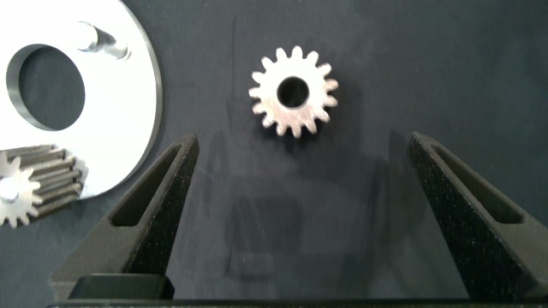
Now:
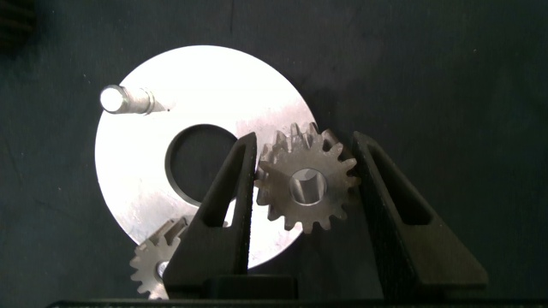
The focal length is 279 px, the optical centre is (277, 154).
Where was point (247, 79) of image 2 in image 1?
out of view
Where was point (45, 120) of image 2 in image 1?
out of view
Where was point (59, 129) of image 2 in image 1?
out of view
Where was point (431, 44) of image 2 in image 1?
out of view
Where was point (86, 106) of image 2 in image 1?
out of view
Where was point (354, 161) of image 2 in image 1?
on the gripper
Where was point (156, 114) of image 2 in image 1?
out of view
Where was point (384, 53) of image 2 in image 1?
out of view
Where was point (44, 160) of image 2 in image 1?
out of view
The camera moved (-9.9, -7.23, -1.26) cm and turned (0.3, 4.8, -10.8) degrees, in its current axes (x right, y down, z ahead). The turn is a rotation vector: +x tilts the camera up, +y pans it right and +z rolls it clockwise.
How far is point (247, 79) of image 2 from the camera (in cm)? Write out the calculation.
In image 1: out of view, so can't triangulate
Estimated depth ≈ 15.7 cm
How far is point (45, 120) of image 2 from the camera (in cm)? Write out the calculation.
In image 1: out of view, so can't triangulate
Estimated depth ≈ 17.5 cm
